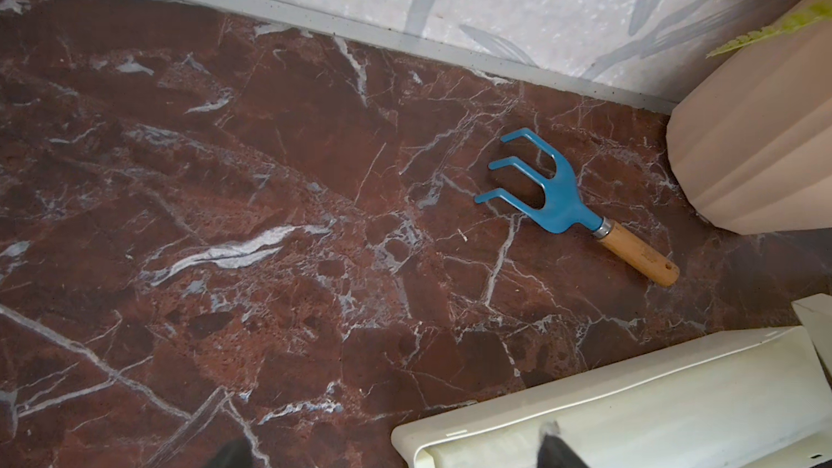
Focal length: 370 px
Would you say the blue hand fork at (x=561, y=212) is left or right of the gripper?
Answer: Right
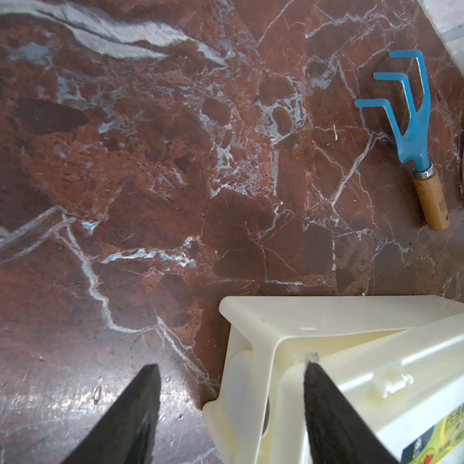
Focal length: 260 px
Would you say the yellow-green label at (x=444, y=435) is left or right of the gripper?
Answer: Right
